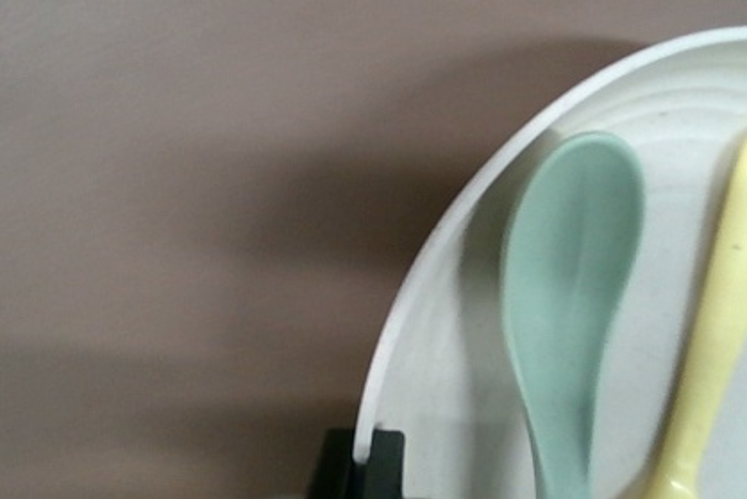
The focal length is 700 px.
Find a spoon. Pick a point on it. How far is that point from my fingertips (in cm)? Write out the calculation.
Where the fingertips would meet: pixel (362, 498), depth ≈ 16.4 cm
Spoon: pixel (576, 215), depth ≈ 15.9 cm
Forward = object depth − fingertip depth = 15.9 − 16.4 = -0.5 cm
Right of the fingertips ≈ 4.9 cm
Down from the fingertips ≈ -6.7 cm
Total distance = √(forward² + right² + down²) = √((-0.5)² + 4.9² + (-6.7)²) = 8.3 cm
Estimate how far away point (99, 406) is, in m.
0.179
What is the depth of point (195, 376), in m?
0.182
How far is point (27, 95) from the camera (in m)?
0.164
